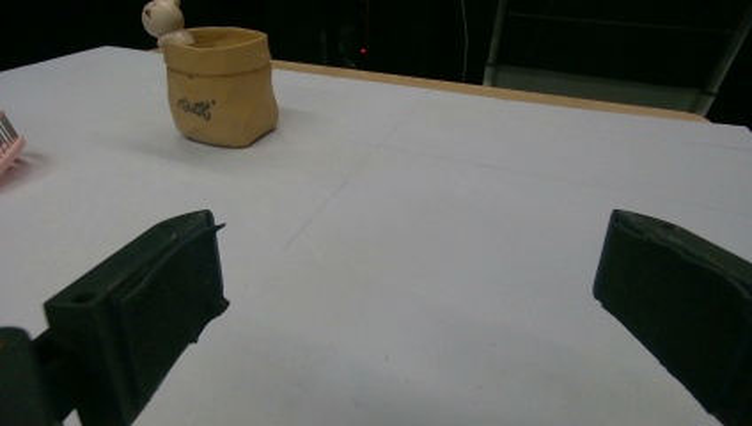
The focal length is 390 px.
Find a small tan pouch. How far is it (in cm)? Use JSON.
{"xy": [220, 93], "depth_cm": 28.2}
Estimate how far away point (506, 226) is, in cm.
22.7
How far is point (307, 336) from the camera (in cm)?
16.5
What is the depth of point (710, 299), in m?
0.065
